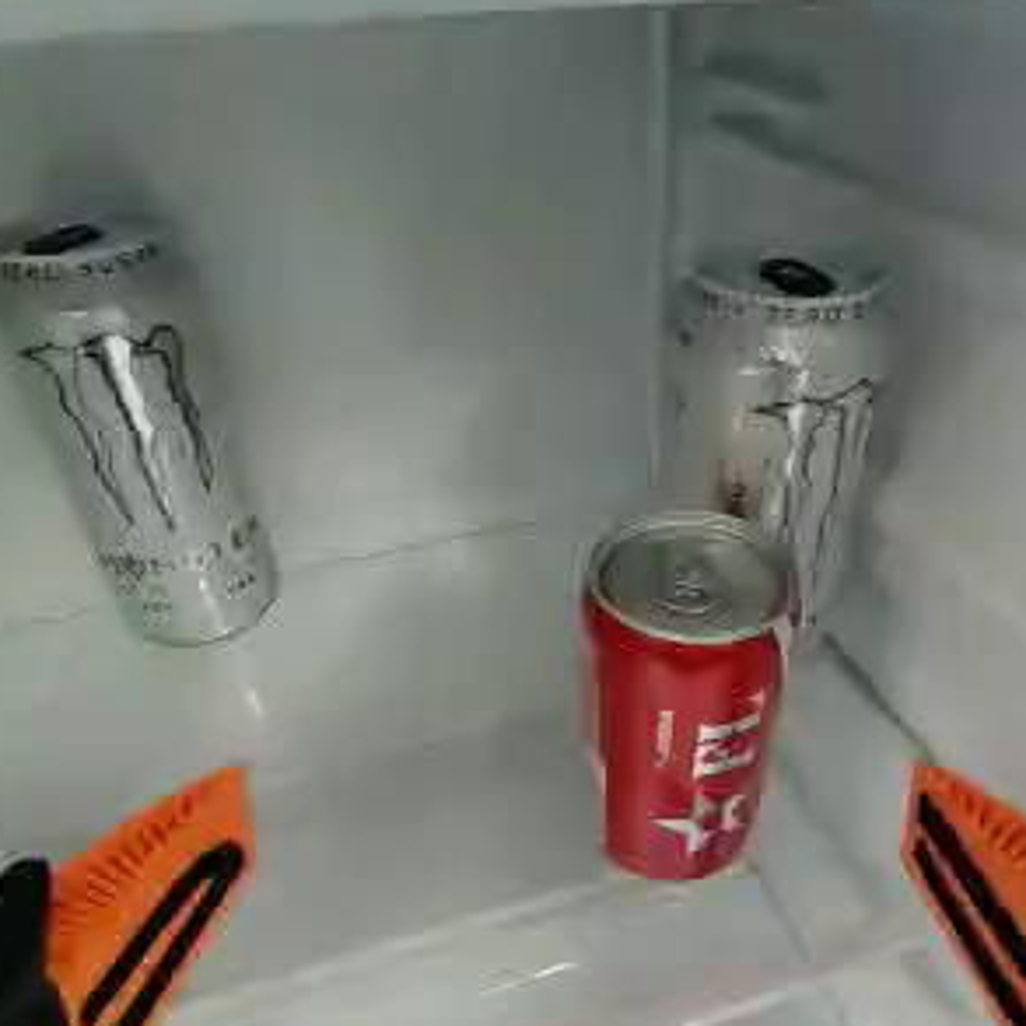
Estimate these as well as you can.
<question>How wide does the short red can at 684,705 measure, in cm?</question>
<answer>4.7 cm.</answer>
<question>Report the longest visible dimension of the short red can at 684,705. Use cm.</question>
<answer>10.8 cm.</answer>
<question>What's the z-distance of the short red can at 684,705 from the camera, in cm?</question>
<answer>20.6 cm.</answer>
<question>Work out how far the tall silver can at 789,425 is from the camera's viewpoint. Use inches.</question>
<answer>9.2 in.</answer>
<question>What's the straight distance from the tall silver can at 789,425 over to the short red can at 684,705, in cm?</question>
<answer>8.7 cm.</answer>
